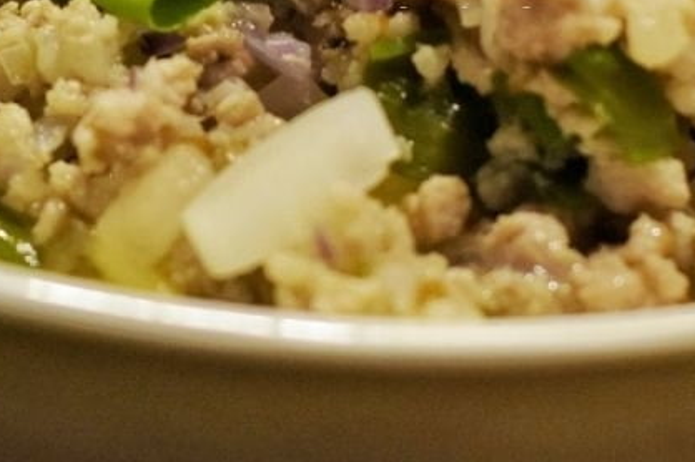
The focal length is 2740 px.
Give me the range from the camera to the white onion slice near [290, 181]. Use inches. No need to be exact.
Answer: 10 inches
